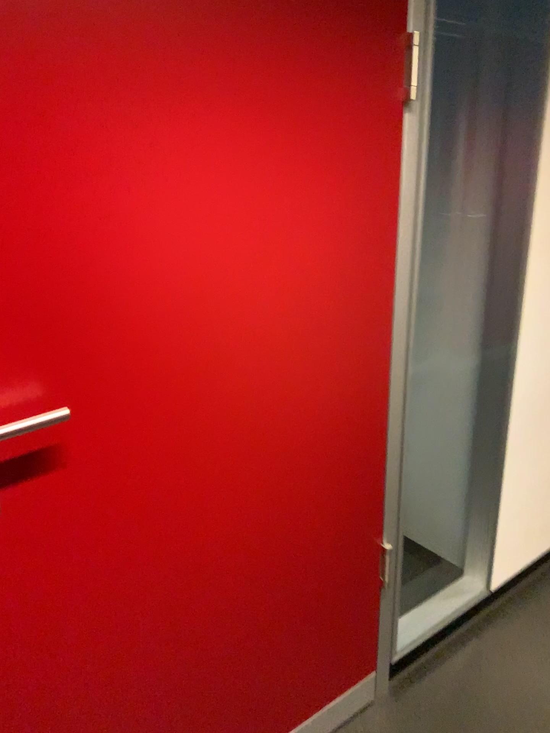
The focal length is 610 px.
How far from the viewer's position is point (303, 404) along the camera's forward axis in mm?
1234

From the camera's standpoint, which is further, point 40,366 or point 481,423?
point 481,423

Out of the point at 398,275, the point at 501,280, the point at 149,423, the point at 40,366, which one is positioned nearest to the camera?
the point at 40,366

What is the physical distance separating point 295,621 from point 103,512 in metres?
0.61

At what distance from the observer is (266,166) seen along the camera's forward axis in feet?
3.41

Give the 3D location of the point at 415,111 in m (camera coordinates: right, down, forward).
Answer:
(0.29, -0.50, 1.23)

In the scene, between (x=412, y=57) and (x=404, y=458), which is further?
(x=404, y=458)

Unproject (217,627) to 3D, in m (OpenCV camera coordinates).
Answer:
(-0.11, 0.54, 1.23)

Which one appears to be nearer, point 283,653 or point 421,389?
point 283,653

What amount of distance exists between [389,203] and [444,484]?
45.3 inches

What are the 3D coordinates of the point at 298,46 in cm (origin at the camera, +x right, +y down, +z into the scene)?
(4, -52, 102)

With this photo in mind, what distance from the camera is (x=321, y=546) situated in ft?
4.52

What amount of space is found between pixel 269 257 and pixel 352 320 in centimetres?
27

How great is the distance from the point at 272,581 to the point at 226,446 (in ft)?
1.19

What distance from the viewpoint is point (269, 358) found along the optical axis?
1.15 meters

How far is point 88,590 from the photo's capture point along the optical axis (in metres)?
1.02

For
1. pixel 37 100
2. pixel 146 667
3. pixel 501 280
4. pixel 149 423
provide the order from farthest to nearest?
1. pixel 501 280
2. pixel 146 667
3. pixel 149 423
4. pixel 37 100

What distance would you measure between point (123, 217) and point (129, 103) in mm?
159

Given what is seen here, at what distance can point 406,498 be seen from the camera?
2.21 m

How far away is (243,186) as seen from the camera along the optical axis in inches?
40.2

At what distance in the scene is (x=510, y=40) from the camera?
158cm

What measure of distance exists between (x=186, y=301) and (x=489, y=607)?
1572 mm

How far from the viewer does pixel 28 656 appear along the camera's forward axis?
0.98m
